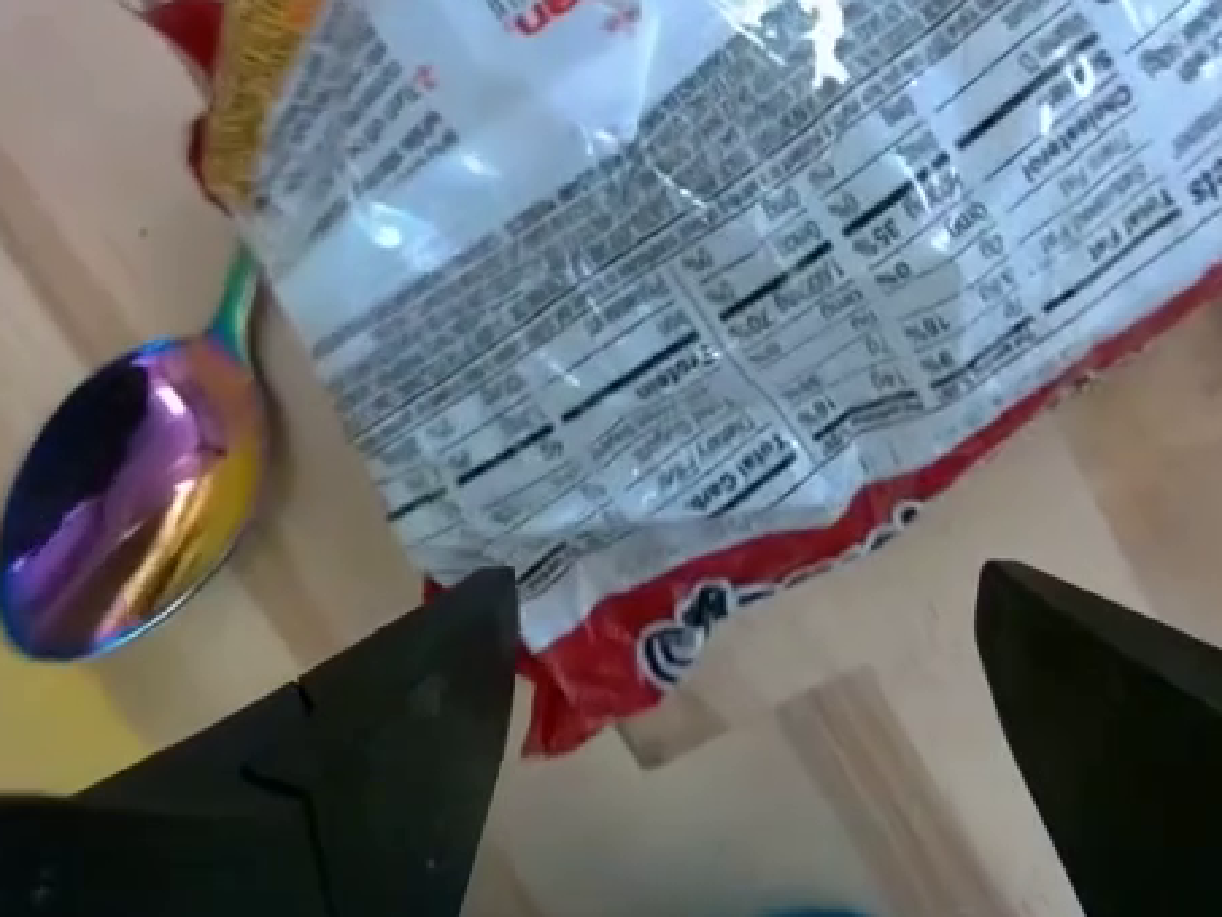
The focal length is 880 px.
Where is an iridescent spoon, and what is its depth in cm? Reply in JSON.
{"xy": [109, 524], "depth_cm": 13.2}
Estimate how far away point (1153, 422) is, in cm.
13.3
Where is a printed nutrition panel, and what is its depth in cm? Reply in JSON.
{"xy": [767, 281], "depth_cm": 9.1}
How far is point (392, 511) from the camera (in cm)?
10.8
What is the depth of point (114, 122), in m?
0.136
